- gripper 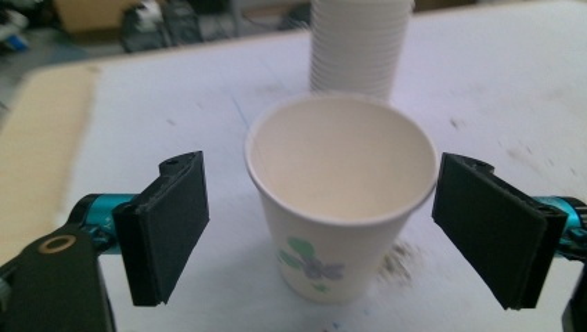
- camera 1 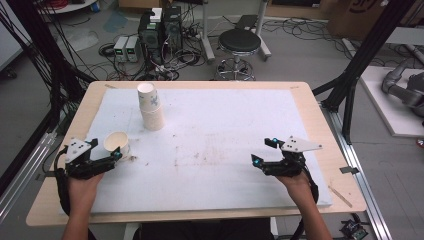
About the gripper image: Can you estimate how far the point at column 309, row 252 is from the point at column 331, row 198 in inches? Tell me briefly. Roughly 2.1 in in a straight line.
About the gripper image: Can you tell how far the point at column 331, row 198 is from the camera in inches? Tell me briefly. 5.8 in or so.
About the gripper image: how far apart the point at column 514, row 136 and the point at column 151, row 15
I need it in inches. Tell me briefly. Estimated: 58.8 in.
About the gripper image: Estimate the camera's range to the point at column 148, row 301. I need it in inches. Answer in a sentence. The depth is 2.7 in.
